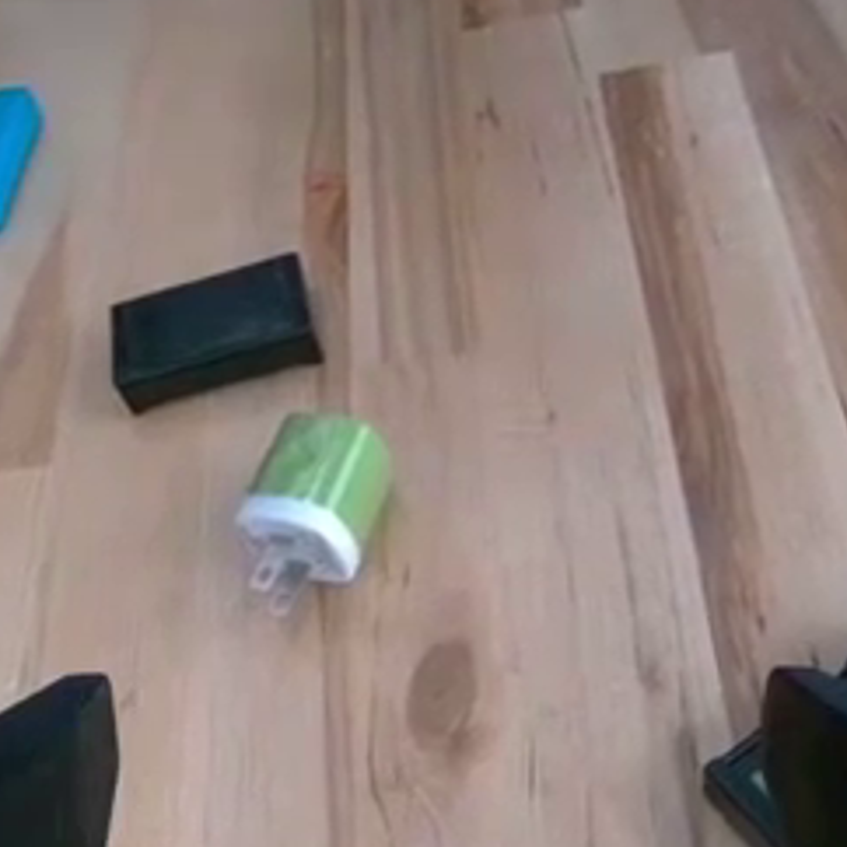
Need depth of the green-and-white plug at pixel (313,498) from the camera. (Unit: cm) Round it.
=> Maybe 28 cm.
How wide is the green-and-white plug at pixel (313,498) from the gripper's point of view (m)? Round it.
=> 0.03 m, roughly.
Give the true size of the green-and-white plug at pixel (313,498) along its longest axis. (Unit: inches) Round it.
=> around 2 in
